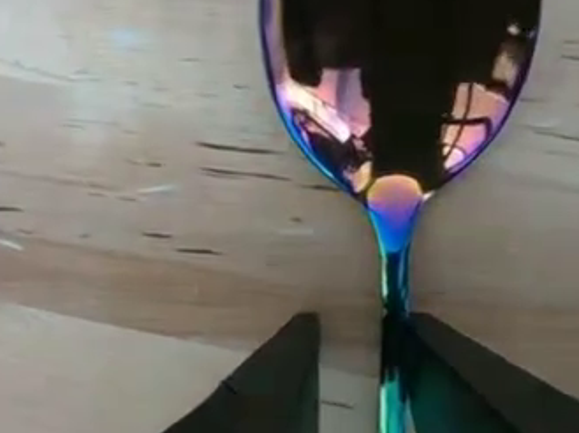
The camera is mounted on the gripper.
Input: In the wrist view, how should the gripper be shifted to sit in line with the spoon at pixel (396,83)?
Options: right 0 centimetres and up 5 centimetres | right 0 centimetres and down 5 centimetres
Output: right 0 centimetres and up 5 centimetres
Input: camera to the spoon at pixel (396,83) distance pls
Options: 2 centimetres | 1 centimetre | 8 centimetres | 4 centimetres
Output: 8 centimetres
